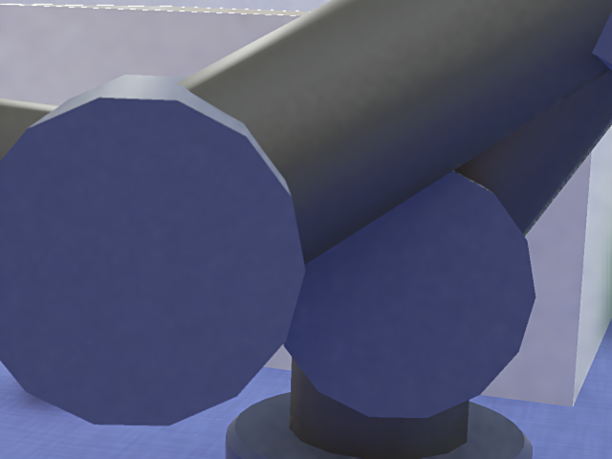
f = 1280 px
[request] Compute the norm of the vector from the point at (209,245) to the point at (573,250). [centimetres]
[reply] 37.8 centimetres.
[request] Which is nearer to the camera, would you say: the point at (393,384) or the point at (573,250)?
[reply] The point at (393,384).
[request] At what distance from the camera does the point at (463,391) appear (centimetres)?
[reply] 53.2 centimetres.
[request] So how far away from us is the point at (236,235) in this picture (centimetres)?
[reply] 40.6 centimetres.
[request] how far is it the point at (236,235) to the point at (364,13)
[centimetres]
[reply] 11.7 centimetres.
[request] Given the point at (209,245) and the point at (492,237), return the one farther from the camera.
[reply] The point at (492,237).
